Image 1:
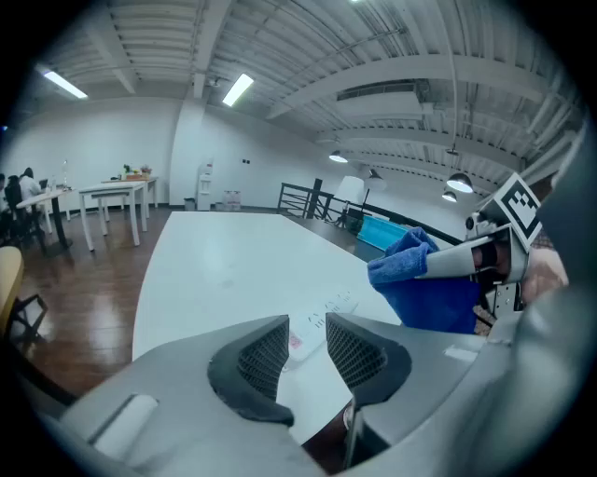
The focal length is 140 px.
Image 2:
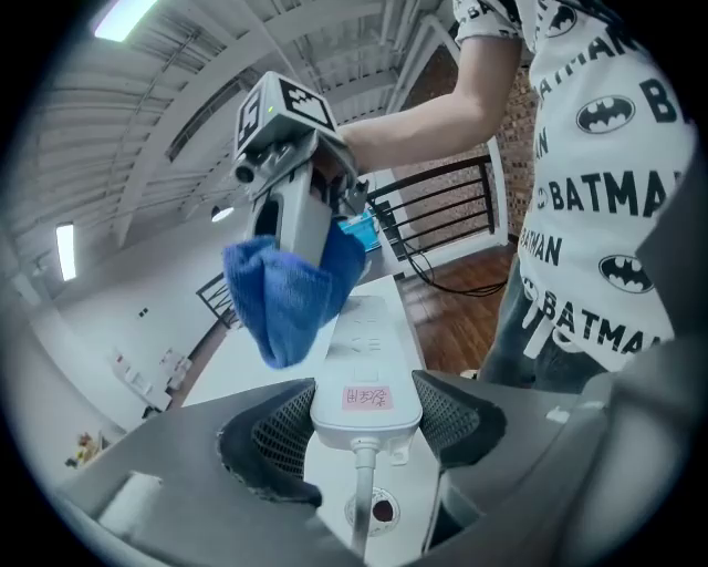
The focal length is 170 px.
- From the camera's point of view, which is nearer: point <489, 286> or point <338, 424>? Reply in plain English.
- Point <338, 424> is the nearer one.
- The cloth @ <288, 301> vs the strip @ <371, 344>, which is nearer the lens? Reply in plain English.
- The cloth, it seems.
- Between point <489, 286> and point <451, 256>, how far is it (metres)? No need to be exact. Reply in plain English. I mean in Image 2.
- ~0.6 m
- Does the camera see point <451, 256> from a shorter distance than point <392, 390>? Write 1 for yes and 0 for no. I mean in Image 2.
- 0
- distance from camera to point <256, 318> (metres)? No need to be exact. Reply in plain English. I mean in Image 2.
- It's roughly 0.1 m from the lens.
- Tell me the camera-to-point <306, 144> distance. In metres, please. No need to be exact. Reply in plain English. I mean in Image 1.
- Somewhere near 4.1 m.
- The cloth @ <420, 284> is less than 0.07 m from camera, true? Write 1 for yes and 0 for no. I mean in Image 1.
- 0
